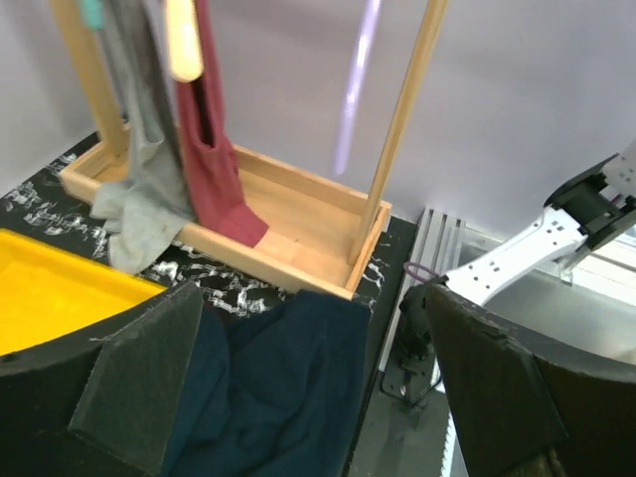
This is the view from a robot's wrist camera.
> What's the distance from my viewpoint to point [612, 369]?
Roughly 7.2 centimetres.
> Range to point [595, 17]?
Roughly 50.5 centimetres.
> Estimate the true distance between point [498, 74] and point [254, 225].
Roughly 47.3 centimetres.
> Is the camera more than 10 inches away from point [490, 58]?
Yep.
